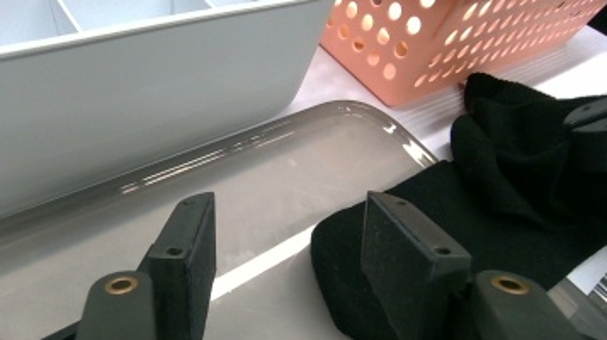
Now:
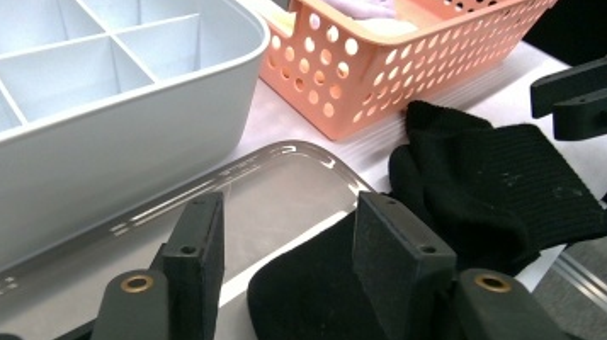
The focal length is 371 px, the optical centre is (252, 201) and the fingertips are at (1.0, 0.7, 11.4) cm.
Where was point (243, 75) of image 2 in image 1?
[307, 17]
